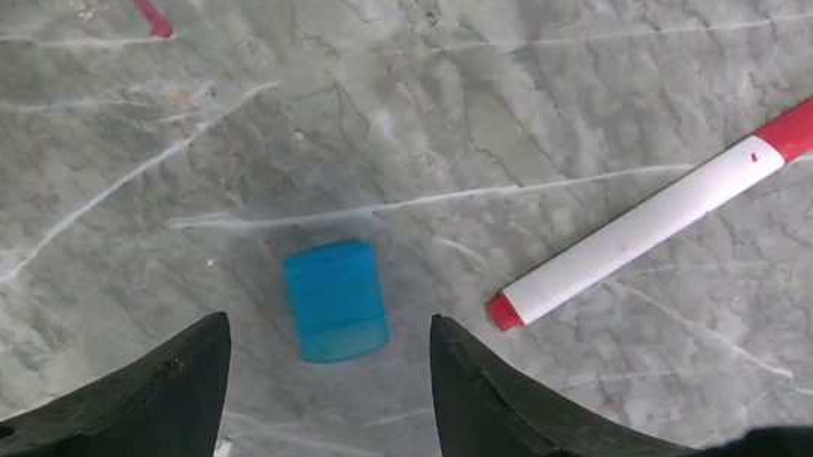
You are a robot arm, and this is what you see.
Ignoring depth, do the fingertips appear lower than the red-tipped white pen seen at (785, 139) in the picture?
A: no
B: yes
B
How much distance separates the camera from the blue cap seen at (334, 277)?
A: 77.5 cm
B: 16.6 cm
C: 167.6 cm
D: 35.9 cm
B
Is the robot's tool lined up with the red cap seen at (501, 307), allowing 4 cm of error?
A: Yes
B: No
B
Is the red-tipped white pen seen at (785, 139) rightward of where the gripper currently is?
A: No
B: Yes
B
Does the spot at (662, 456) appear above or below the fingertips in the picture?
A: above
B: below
B
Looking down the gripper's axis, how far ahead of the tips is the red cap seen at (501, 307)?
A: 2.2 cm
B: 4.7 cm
A
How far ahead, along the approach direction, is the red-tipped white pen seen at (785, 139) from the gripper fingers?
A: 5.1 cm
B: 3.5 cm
A
